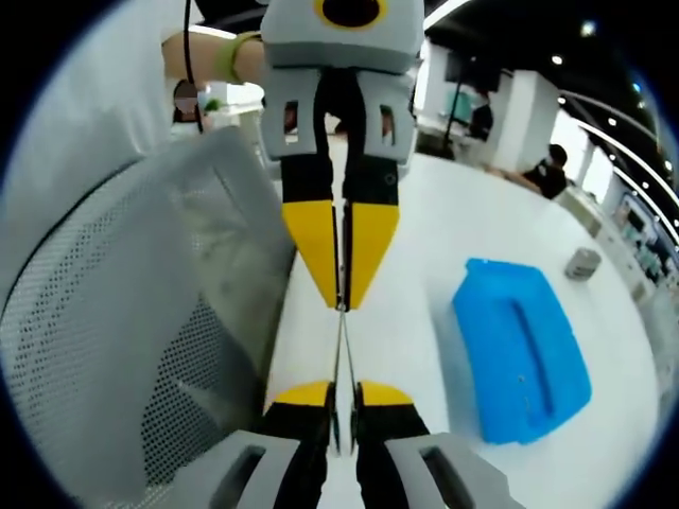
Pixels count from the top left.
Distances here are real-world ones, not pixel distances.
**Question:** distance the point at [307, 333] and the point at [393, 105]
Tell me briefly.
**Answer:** Around 17.2cm.

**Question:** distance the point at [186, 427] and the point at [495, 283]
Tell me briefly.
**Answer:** Around 30.7cm.

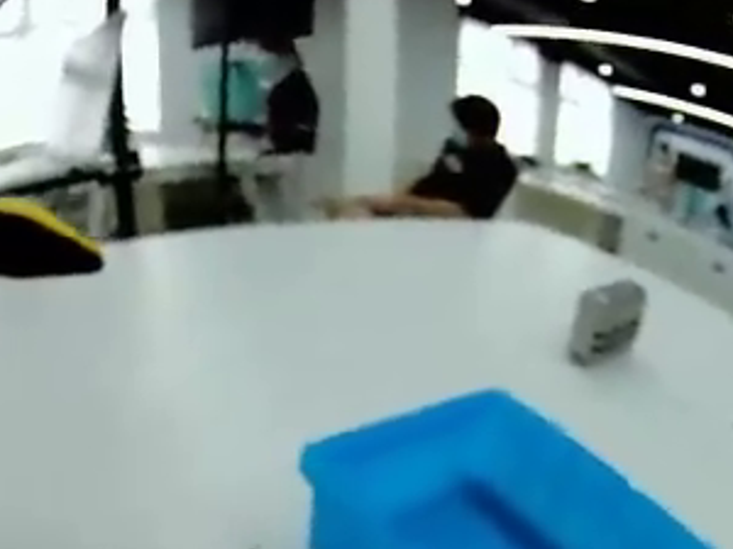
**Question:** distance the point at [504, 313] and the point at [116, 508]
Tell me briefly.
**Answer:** Around 44.1cm.

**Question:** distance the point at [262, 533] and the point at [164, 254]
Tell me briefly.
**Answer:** Around 49.2cm.

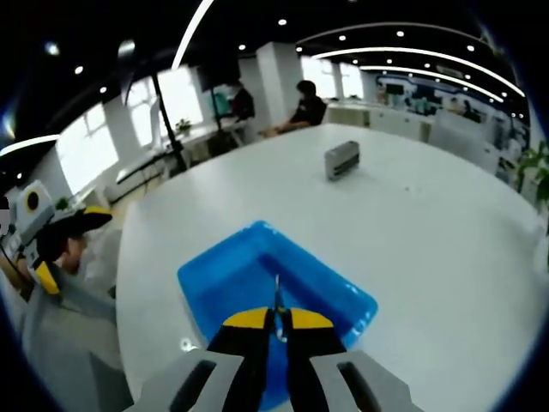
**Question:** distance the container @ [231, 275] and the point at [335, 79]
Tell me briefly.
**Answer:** Around 627.7cm.

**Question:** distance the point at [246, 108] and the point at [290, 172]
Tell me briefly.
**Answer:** Around 200.2cm.

